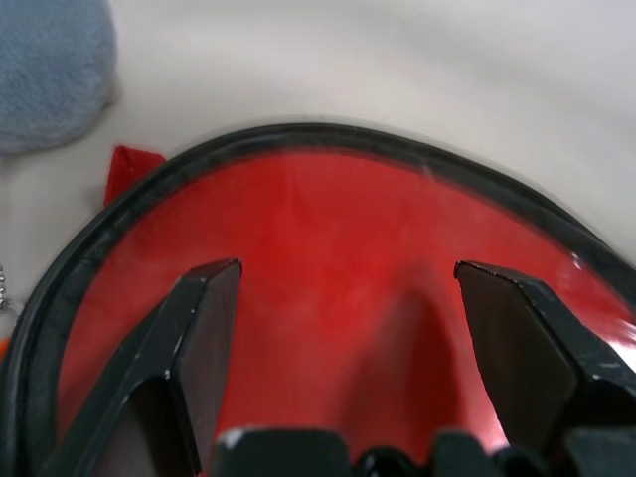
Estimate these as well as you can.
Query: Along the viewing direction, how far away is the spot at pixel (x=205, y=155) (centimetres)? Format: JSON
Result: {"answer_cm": 14.0}
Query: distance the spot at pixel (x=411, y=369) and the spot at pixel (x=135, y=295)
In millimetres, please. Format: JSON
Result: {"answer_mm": 79}
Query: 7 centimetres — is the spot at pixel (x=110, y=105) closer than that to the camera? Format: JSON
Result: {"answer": false}
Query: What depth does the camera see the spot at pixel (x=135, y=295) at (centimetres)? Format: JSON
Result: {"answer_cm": 10.8}
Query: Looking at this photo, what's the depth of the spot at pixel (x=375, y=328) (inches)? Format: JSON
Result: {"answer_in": 4.4}
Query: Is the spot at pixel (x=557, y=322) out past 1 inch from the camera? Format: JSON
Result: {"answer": true}
